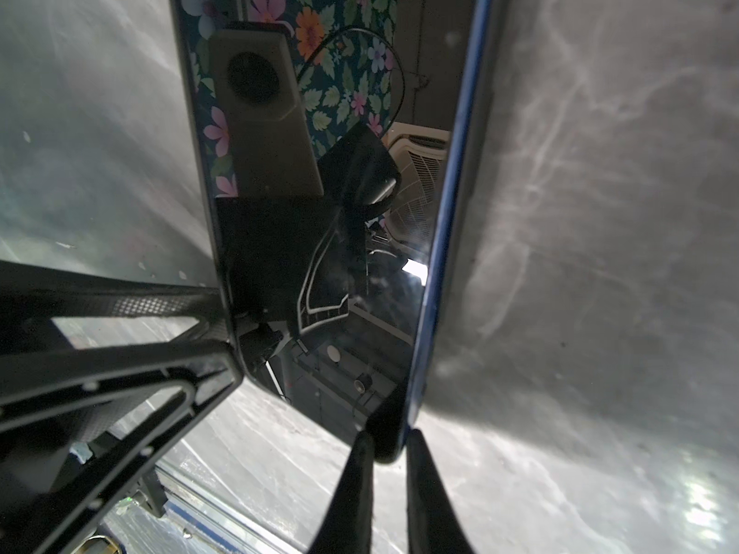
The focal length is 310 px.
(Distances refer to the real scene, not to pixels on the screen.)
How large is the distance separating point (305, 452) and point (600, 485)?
12.1cm

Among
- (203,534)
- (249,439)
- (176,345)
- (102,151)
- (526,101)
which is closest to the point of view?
(526,101)

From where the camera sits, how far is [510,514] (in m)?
0.108

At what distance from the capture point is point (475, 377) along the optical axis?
9.0 centimetres

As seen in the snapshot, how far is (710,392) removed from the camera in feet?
0.210

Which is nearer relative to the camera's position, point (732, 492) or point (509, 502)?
point (732, 492)

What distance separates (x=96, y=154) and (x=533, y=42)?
0.154 metres

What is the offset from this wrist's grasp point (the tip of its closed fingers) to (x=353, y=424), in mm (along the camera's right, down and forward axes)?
(-10, 1, 17)

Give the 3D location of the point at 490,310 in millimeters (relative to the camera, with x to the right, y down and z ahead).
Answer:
(32, 8, 79)

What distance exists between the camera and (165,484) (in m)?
0.287

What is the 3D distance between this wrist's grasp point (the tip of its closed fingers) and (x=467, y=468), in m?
0.036

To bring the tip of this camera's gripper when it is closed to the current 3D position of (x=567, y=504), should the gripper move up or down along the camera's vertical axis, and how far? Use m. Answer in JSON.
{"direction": "down", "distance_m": 0.019}

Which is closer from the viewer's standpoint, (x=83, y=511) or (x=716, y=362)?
(x=716, y=362)

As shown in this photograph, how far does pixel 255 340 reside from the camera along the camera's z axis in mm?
111

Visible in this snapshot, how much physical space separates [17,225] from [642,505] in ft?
1.018

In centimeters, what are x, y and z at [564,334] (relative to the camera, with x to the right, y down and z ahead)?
(4.7, 1.3, 7.3)

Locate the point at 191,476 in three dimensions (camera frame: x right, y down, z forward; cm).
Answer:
(-13.6, 14.3, 24.9)

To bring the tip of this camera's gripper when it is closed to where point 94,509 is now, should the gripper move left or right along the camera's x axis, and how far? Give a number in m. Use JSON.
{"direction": "left", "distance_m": 0.080}

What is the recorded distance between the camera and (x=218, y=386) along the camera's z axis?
0.328 ft

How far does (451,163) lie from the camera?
67 millimetres

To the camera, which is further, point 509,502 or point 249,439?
point 249,439

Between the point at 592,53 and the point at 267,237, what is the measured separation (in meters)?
0.082

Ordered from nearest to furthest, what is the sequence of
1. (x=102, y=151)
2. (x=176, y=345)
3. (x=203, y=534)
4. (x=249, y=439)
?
(x=176, y=345), (x=102, y=151), (x=249, y=439), (x=203, y=534)

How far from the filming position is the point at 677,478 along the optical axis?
7.5 cm

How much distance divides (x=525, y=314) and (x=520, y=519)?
0.258 ft

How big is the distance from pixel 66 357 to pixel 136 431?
0.029 metres

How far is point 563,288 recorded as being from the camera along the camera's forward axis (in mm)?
69
